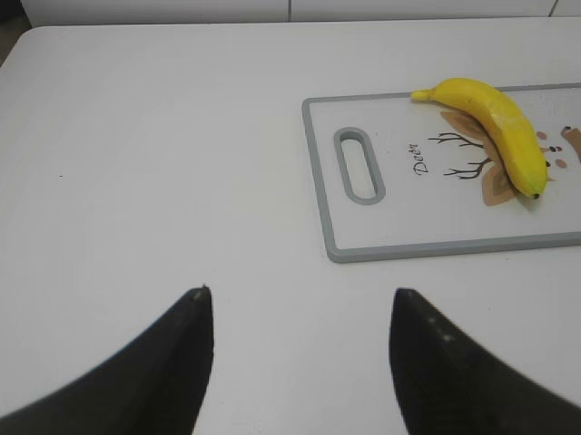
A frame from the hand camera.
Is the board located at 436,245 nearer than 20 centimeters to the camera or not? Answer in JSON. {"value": false}
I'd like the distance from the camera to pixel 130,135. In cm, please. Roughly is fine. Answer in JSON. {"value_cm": 50}
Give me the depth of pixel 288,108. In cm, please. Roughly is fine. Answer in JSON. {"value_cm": 53}
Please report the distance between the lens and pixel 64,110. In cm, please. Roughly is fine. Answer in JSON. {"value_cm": 53}
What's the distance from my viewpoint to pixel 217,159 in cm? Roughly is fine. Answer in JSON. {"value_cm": 48}
